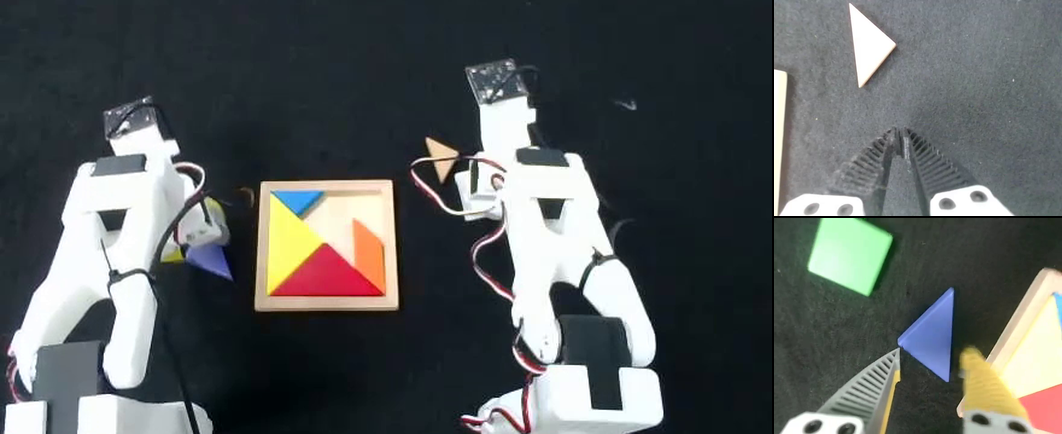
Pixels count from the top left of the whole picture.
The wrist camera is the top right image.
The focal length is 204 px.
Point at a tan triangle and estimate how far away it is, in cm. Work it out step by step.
Position in the image: (870, 42)
Edge pixels: (854, 45), (892, 41)
Span in the image = √((892 - 854)² + (45 - 41)²) = 38 px
True span ≈ 2.3 cm
Depth = focal length · true span / span in the image = 204 · 2.3 / 38 = 12.3 cm
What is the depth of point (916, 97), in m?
0.14
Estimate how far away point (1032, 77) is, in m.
0.14
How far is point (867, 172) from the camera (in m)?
0.09
